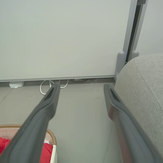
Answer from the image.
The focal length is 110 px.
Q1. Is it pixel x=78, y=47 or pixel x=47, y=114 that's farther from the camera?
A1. pixel x=78, y=47

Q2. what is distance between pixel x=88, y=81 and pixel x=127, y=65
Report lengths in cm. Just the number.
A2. 46.4

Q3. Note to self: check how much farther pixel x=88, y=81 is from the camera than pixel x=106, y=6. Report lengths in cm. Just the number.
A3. 33.1

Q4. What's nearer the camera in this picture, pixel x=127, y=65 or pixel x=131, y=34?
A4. pixel x=127, y=65

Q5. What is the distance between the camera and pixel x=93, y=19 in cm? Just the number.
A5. 52.8

